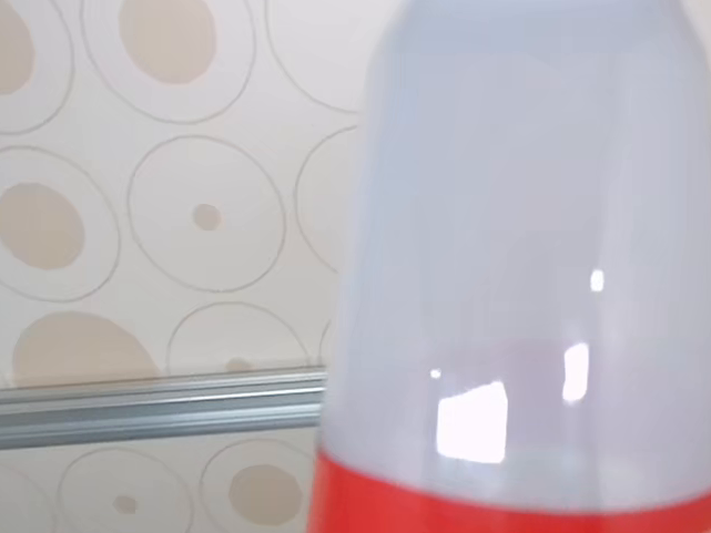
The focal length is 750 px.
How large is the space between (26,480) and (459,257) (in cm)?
65.4

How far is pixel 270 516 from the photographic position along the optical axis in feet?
2.058

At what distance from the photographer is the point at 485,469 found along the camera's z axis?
0.200 ft

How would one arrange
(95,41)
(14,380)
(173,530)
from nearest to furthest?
(95,41) → (14,380) → (173,530)

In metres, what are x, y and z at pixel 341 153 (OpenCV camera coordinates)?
(-0.005, -0.069, 0.501)

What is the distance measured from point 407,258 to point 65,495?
64.3 cm

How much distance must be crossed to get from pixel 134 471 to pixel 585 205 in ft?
2.015

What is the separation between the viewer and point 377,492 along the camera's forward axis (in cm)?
6.5

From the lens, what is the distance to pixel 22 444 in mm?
585

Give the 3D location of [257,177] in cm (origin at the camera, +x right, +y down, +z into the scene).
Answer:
(-5.9, -5.4, 51.5)

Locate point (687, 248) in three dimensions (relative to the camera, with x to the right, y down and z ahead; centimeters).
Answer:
(3.0, -0.1, 6.4)

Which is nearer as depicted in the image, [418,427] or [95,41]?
[418,427]

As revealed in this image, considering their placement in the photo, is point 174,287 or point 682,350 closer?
point 682,350

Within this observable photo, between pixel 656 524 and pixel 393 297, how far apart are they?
2.9 cm

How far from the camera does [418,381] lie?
64 millimetres

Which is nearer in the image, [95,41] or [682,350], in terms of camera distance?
[682,350]

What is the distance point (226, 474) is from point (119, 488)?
88 millimetres

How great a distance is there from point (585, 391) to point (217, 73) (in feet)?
1.518

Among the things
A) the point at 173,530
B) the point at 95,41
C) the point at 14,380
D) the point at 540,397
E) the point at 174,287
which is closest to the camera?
the point at 540,397

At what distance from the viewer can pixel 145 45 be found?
0.495 meters

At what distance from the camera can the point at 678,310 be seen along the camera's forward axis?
0.205 feet

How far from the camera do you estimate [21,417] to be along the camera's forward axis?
0.577 m

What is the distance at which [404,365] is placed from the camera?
6.5 cm
